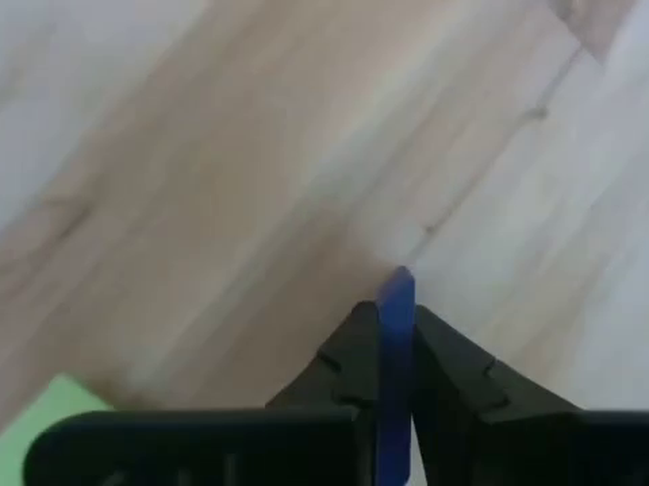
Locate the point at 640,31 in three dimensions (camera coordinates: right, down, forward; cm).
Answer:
(7.0, -4.7, 9.2)

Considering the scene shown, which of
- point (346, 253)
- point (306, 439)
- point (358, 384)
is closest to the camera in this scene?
point (306, 439)

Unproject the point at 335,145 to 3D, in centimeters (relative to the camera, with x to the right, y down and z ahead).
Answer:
(0.2, -1.9, 8.5)

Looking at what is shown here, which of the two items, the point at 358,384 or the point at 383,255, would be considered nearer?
the point at 358,384

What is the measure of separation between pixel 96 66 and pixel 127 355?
2.02 inches

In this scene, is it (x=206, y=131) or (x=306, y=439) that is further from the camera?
(x=206, y=131)

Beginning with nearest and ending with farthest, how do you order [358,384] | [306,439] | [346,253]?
[306,439] → [358,384] → [346,253]

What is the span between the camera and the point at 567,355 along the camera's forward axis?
98 millimetres

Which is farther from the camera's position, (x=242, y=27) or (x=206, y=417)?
(x=242, y=27)

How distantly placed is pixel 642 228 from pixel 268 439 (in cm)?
10.3

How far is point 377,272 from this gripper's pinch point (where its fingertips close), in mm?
25

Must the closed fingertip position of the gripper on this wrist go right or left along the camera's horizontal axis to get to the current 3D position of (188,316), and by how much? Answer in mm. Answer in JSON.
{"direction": "left", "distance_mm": 44}

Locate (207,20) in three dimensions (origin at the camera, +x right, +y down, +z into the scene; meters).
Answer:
(-0.021, -0.039, 0.079)

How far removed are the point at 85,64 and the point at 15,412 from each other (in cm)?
6.2

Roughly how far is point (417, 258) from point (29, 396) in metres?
0.08

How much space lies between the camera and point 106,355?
82 mm

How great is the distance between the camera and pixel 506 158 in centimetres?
9.0

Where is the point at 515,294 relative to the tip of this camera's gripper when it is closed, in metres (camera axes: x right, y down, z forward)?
(0.024, -0.008, -0.014)

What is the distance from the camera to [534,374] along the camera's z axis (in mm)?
97

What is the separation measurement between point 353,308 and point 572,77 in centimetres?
6.9

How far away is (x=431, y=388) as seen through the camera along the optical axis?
0.251 feet

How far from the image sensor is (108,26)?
77 mm

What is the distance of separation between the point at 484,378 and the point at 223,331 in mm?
48

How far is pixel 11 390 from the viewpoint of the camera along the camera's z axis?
0.264ft

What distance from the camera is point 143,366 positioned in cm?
8.3

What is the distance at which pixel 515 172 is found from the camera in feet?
0.30
